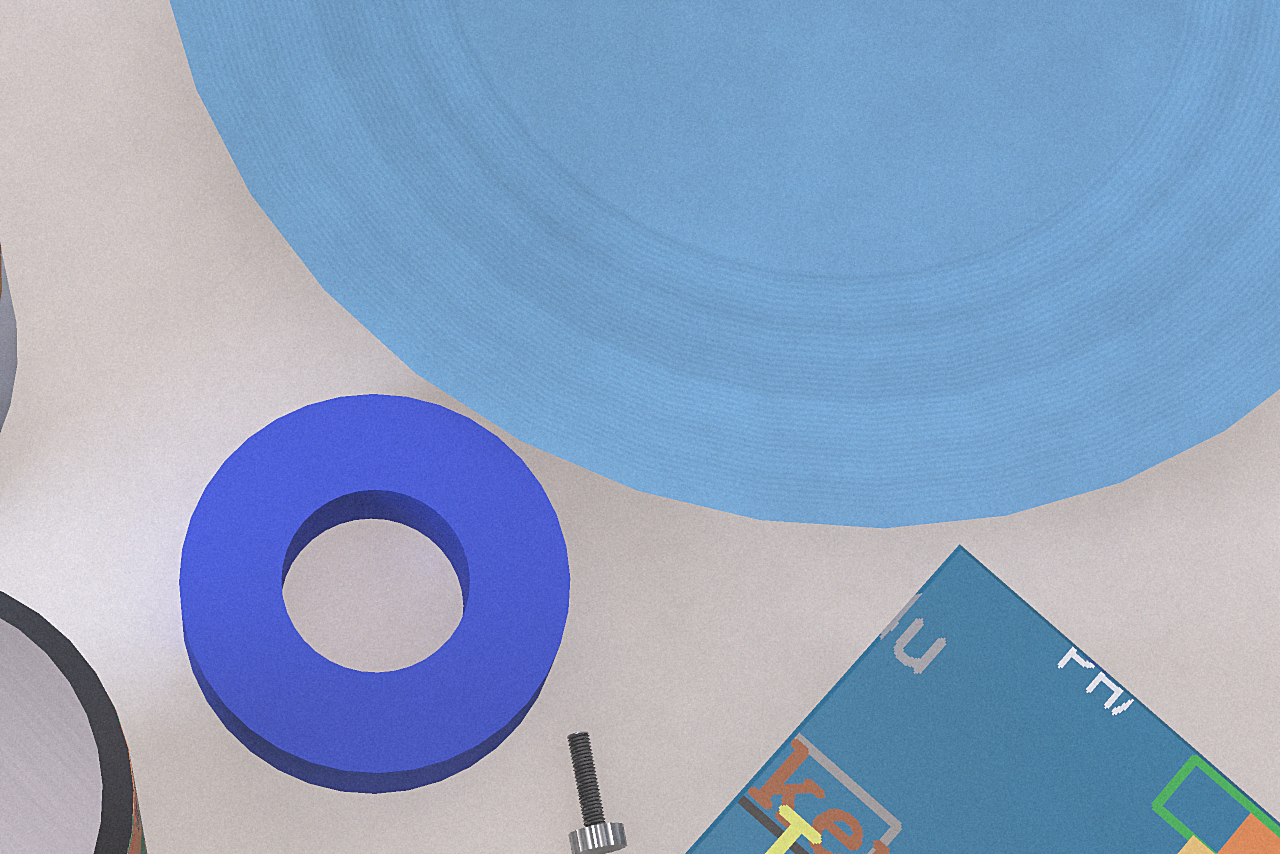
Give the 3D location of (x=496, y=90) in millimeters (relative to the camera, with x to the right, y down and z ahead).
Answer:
(-26, -62, 614)

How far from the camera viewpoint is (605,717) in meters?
0.59

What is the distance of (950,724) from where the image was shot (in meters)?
0.51

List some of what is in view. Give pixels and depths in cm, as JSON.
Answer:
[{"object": "bolt", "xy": [590, 800], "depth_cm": 57.6}]

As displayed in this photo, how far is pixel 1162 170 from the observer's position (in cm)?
62.2

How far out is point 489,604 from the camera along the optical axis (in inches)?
22.49

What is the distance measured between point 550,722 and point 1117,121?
15.6cm

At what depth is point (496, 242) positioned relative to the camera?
1.963 feet

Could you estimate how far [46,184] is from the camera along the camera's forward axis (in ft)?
1.98

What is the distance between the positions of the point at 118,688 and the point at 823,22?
179 millimetres

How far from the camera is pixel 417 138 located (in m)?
0.60

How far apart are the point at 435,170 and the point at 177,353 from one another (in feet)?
0.18

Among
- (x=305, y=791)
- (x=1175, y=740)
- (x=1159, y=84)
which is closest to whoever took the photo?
(x=1175, y=740)

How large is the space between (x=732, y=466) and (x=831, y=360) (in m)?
0.03

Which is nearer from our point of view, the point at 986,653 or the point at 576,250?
the point at 986,653

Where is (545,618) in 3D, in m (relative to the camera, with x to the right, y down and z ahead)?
(-0.016, 0.033, 0.572)

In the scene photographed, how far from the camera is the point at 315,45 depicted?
602 millimetres
